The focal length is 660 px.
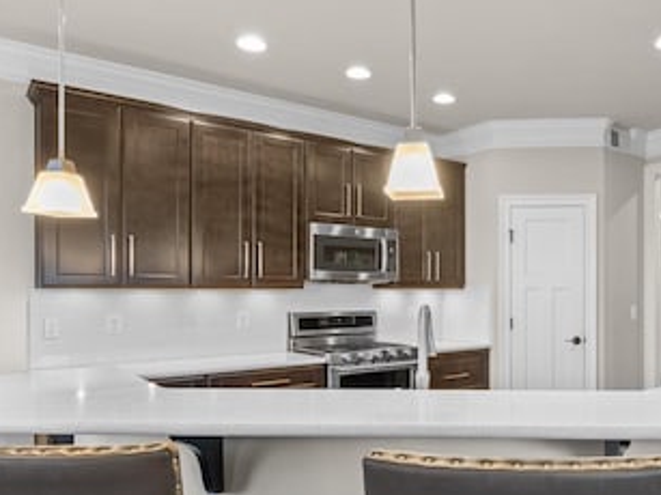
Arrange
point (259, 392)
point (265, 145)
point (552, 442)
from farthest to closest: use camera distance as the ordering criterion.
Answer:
point (265, 145), point (259, 392), point (552, 442)

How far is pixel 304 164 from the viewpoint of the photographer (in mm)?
4685

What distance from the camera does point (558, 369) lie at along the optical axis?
4963mm

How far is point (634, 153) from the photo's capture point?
205 inches

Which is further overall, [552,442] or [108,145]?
[108,145]

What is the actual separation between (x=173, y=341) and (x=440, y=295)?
2223mm

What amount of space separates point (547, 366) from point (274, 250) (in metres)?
2.32

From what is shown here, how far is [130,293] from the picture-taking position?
4320 millimetres

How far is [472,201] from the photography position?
17.7ft

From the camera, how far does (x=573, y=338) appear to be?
4.94 m

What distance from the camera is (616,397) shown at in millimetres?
1502

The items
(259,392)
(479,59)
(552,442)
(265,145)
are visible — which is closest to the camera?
(552,442)

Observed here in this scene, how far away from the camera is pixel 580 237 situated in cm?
501

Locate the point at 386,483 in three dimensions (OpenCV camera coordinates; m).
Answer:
(0.08, 0.35, 0.95)

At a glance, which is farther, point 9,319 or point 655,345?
point 655,345

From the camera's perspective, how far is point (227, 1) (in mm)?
3271

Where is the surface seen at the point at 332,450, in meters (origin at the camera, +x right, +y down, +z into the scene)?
(0.01, 0.51, 1.63)

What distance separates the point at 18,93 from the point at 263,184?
4.55ft

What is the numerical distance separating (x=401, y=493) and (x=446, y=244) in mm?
4477

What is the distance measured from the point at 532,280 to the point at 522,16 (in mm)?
2483

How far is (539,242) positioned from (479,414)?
4.05 metres

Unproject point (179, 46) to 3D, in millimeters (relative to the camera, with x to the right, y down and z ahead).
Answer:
(-771, -1075, 3879)

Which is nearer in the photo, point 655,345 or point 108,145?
point 108,145
